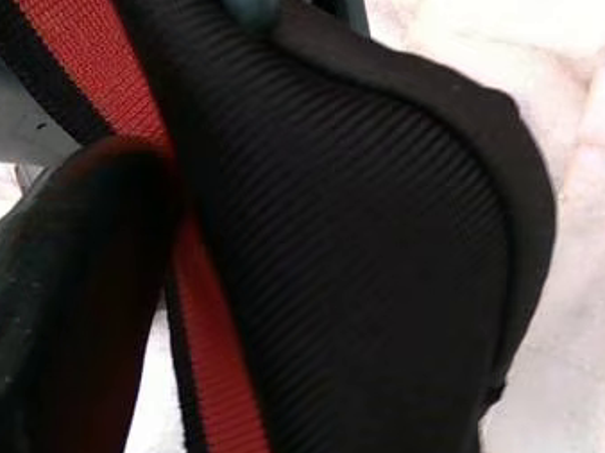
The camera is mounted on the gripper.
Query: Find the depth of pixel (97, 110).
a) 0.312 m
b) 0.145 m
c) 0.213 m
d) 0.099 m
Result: d
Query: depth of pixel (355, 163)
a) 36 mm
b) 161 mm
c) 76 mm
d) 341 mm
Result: c
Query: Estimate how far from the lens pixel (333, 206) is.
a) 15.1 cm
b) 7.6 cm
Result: b
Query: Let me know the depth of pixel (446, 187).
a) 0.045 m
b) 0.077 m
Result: b
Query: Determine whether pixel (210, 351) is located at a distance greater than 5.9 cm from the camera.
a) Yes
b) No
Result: a
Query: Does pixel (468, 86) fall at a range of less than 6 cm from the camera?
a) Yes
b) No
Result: b
